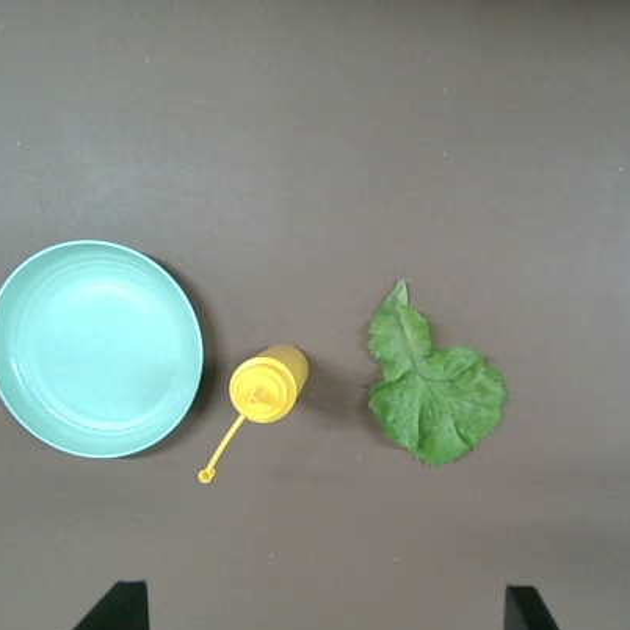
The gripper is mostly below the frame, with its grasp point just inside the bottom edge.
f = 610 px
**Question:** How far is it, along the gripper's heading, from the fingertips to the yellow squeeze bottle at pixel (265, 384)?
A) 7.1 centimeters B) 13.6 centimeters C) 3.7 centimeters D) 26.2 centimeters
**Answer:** D) 26.2 centimeters

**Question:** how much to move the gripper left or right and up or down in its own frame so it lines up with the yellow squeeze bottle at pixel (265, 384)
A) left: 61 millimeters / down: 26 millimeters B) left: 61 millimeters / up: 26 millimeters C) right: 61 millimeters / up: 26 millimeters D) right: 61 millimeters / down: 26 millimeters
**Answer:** B) left: 61 millimeters / up: 26 millimeters

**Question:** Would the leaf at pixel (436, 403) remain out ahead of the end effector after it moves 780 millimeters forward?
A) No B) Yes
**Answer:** A) No

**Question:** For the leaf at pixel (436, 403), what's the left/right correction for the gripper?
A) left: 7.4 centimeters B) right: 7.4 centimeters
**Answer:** B) right: 7.4 centimeters

